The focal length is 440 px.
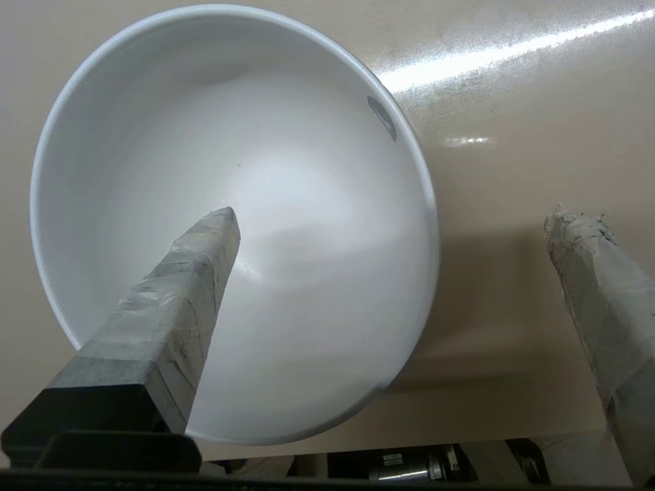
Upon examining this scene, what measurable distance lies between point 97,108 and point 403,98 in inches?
3.84

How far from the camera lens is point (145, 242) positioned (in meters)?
0.15

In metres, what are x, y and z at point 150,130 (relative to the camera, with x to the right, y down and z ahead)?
(-0.054, -0.035, 0.141)

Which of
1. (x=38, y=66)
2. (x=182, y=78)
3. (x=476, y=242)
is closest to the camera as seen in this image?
(x=182, y=78)

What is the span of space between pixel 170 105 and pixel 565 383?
0.17 m

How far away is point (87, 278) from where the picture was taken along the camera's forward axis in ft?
0.45

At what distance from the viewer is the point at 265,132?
158mm

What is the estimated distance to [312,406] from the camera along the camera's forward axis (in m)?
0.13

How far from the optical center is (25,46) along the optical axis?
7.67 inches

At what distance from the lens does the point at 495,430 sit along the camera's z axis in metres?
0.17

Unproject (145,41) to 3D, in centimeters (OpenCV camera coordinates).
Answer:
(-4.7, -5.2, 11.7)

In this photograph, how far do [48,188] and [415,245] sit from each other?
0.339 feet

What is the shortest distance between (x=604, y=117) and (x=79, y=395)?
164mm

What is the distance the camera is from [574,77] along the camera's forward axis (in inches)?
5.58

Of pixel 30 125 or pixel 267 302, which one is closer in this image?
pixel 267 302

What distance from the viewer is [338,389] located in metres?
0.13

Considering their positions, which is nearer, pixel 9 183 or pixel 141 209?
pixel 141 209

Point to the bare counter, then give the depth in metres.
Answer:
(605,136), 0.142 metres
